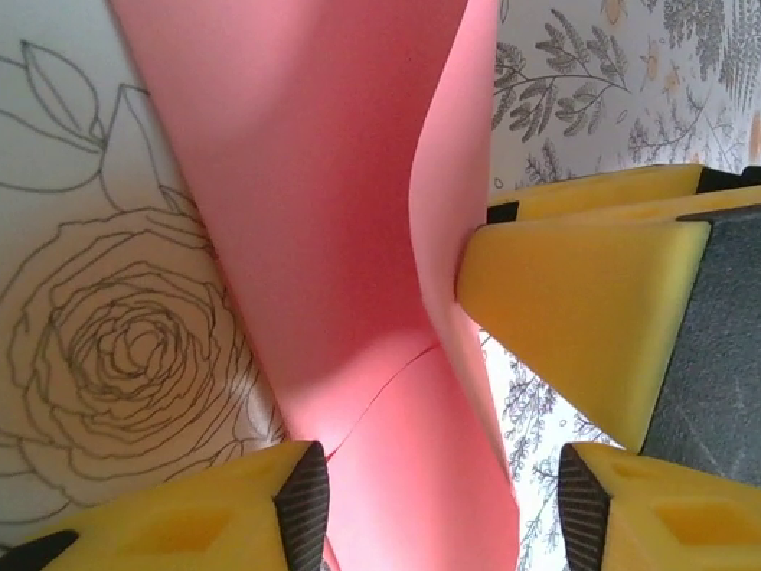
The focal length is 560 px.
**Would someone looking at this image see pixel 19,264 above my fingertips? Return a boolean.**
true

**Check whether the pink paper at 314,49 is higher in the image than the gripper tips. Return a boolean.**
true

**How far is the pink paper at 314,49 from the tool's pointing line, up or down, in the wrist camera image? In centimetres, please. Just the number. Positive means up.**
6.3

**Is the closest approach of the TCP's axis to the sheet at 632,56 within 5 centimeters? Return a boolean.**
false

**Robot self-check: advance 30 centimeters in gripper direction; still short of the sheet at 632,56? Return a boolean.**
false

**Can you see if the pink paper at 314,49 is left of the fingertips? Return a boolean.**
true

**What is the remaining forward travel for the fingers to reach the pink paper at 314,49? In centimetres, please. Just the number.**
2.8

